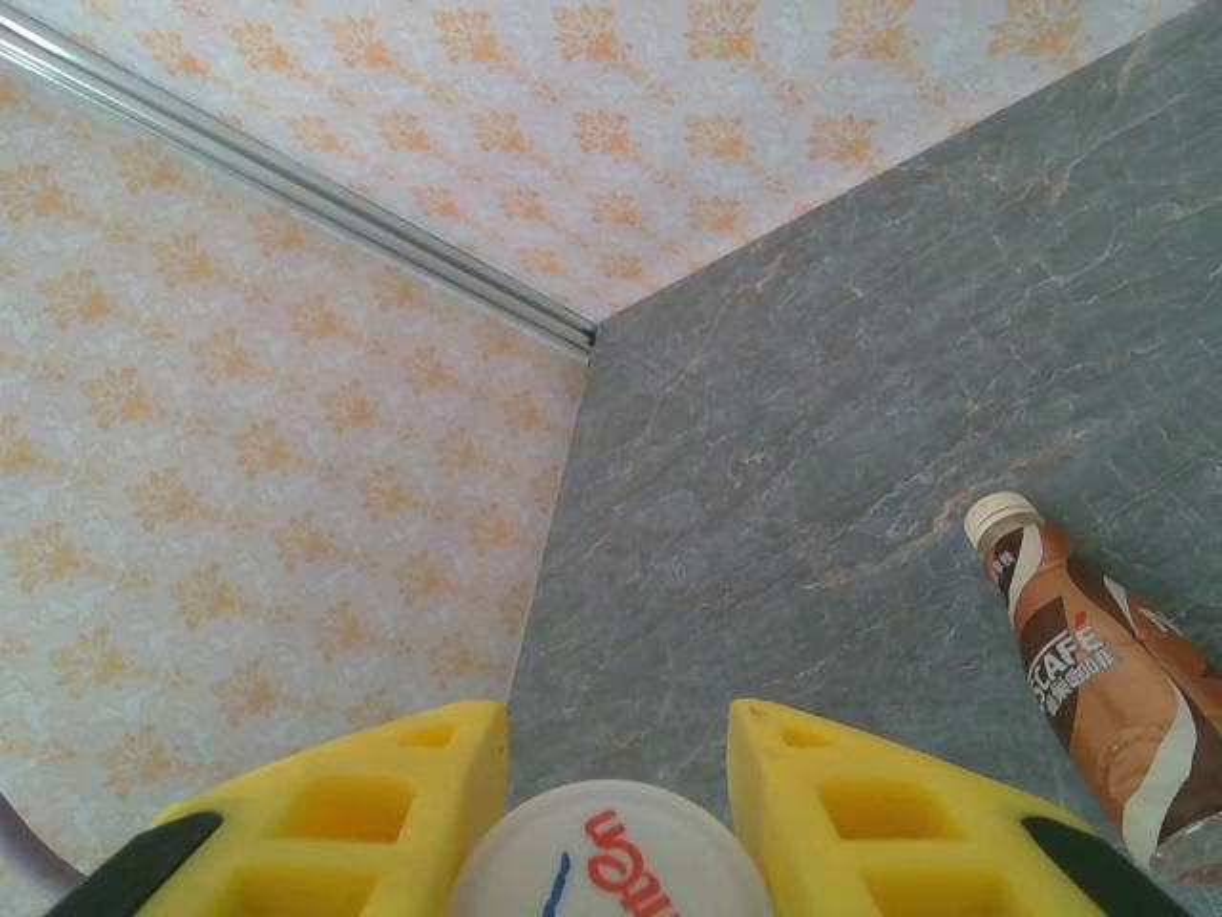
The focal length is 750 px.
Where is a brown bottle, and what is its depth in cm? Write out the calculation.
Location: (1098, 669)
Endpoints: (1048, 721), (1185, 638)
Span in pixels = sqrt((1185 - 1048)^2 + (721 - 638)^2) = 160 px
True span ≈ 5.6 cm
Depth = focal length * true span / span in pixels = 750 * 5.6 / 160 = 26.2 cm
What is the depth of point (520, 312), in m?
0.864
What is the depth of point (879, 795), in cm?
6.8
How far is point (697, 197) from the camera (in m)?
0.647
